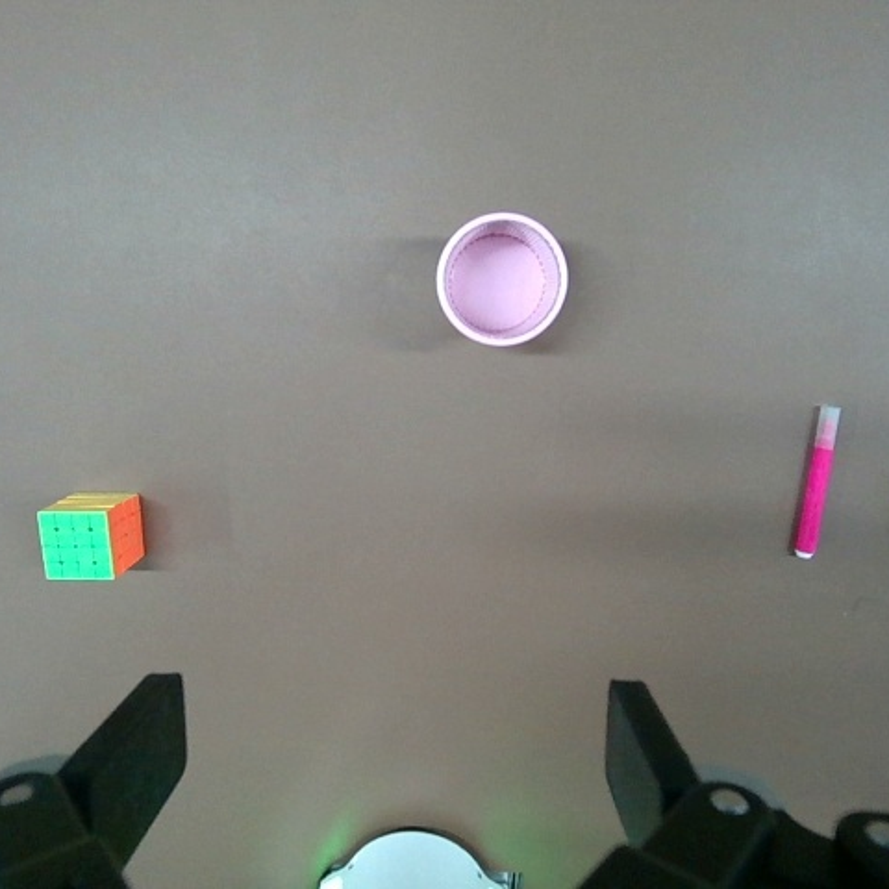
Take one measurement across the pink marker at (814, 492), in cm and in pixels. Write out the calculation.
Actual span ≈ 13.1 cm
Endpoints: (802, 558), (830, 407)
Apparent span = √((830 − 802)² + (558 − 407)²) = 154 px
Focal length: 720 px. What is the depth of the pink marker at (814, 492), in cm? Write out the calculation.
Depth = focal length × actual span / apparent span = 720 × 13.1 / 154 = 61.2 cm
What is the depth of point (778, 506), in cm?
61.5
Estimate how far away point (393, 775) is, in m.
0.679
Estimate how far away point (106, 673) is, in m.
0.670
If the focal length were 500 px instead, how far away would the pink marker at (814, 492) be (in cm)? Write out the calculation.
Depth = focal length × actual span / apparent span = 500 × 13.1 / 154 = 42.5 cm
